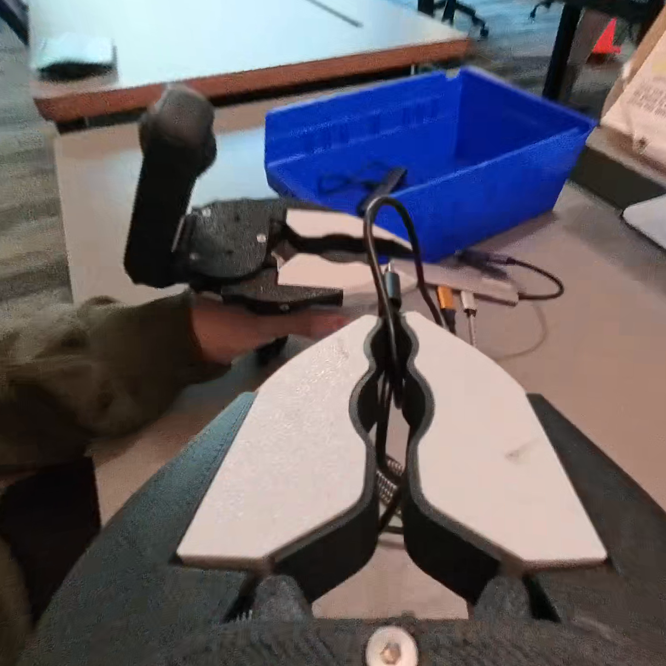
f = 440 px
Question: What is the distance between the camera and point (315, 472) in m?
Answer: 0.077 m

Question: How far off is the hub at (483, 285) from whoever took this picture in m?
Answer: 0.319 m

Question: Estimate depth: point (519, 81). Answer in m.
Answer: 2.843 m

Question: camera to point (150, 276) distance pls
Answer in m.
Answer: 0.296 m

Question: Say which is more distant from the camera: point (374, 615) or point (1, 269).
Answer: point (1, 269)

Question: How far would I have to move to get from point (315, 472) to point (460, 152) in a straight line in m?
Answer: 0.634 m

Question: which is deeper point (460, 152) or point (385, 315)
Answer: point (460, 152)

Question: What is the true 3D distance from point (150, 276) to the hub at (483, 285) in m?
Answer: 0.226 m

